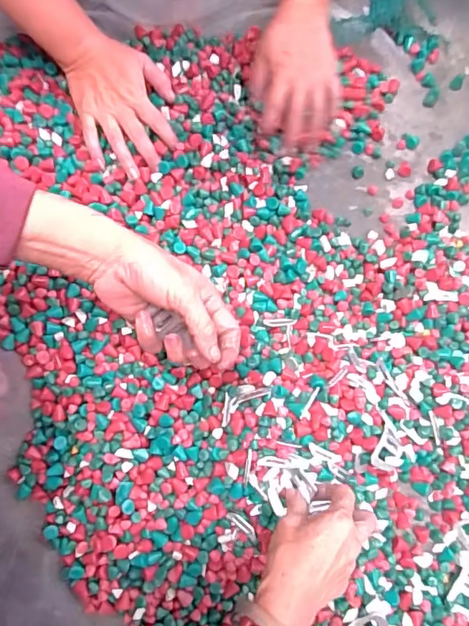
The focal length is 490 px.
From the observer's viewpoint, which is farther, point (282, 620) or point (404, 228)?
point (404, 228)

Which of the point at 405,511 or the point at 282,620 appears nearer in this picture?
the point at 282,620

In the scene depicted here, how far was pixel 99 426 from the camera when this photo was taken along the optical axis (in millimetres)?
486

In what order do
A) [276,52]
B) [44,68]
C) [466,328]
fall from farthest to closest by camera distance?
[44,68]
[276,52]
[466,328]

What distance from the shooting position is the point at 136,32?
2.051 feet

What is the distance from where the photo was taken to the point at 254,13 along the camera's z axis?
2.084 feet

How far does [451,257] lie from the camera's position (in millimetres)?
557

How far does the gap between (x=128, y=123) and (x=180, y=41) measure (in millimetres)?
133

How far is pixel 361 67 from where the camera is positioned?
0.645 meters

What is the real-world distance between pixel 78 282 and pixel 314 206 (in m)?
0.287

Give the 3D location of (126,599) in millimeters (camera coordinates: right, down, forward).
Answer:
(-105, 278, 443)

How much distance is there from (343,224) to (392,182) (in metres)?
0.085

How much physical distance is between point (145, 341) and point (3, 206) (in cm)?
13.3

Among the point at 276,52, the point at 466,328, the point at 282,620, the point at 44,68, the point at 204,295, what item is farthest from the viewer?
the point at 44,68

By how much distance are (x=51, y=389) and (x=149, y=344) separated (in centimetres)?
18.3

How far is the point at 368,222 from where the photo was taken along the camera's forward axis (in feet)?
1.937

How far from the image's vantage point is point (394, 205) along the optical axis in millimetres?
594

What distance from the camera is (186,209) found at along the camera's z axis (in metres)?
0.568

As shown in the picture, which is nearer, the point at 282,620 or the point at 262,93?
the point at 282,620

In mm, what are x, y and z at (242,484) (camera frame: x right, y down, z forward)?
(7, 168, 456)

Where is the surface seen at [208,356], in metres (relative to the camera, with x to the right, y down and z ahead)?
(-0.020, 0.035, 0.367)

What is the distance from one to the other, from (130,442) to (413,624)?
319mm

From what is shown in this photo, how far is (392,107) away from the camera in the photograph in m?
0.644
